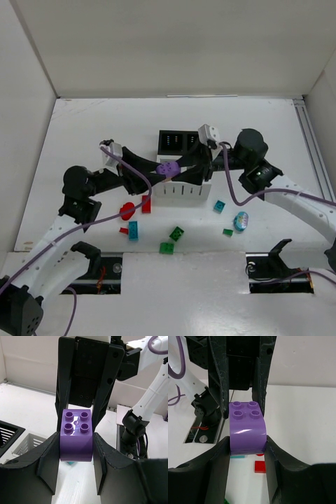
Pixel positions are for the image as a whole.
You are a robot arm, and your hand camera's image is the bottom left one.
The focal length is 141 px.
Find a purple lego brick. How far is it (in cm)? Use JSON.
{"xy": [76, 435], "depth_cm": 13.4}
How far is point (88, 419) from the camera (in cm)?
14.9
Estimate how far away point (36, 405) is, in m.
0.710
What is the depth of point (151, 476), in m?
0.031
